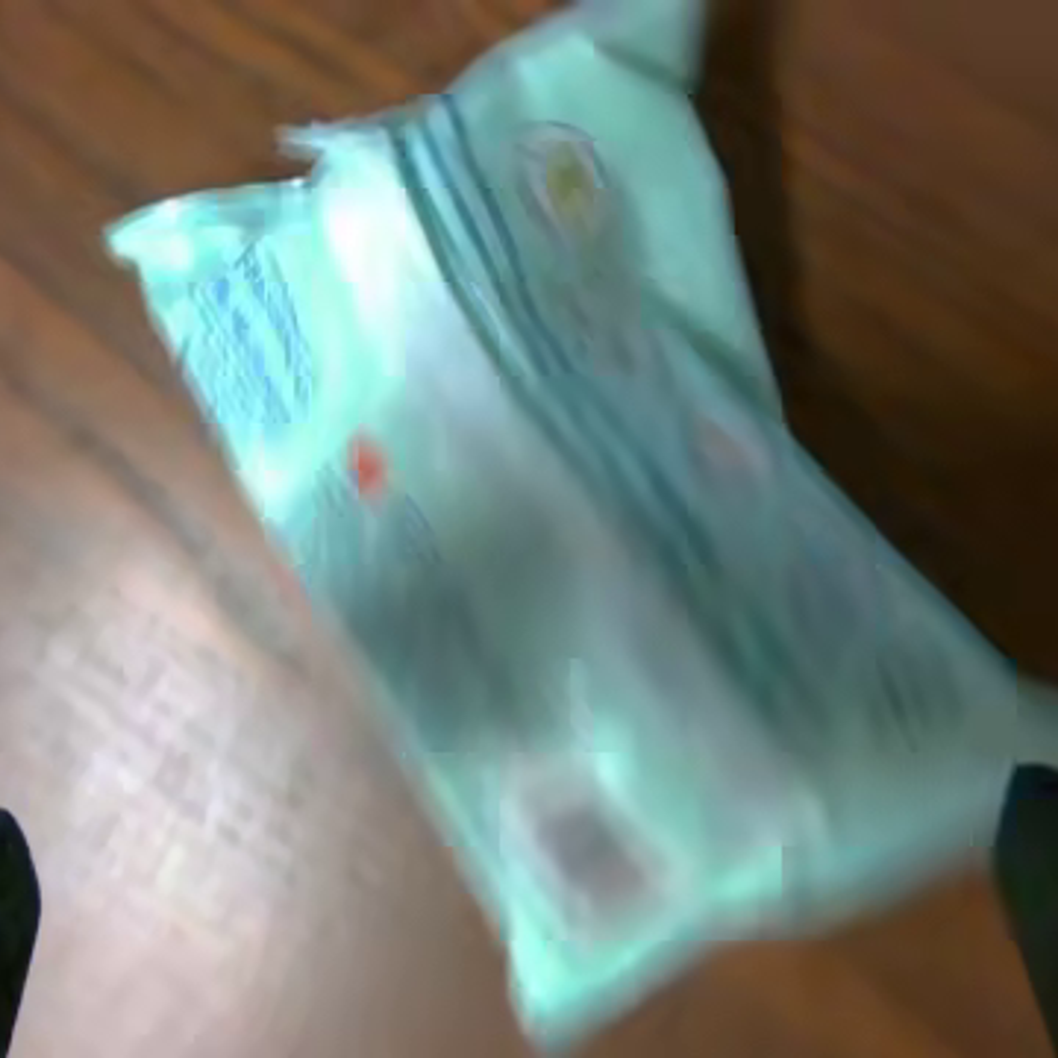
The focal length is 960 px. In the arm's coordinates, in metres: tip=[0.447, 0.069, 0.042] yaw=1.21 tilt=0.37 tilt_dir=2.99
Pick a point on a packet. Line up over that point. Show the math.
Packet: at (712, 724)
Going straight down, the gripper lands at: (513, 756)
Gap right in the image ≈ 0.027 m
Gap up in the image ≈ 0.007 m
Image right, in the arm's axes = (cos(yaw), sin(yaw)) = (cos(1.21), sin(1.21)) = (0.353, 0.936)
Image up, in the arm's axes = (-sin(yaw), cos(yaw)) = (-0.936, 0.353)
Move = gap right * image right + gap up * image up = 0.027 * (0.353, 0.936) + 0.007 * (-0.936, 0.353) = (0.003, 0.028) m
Goal = tip + move = (0.447, 0.069) + (0.003, 0.028) = (0.450, 0.097) m
Length of the move = sqrt(0.003^2 + 0.028^2) = 0.028 m
Lined up already (within 0.02 m)? 0.028 >= 0.02, so no
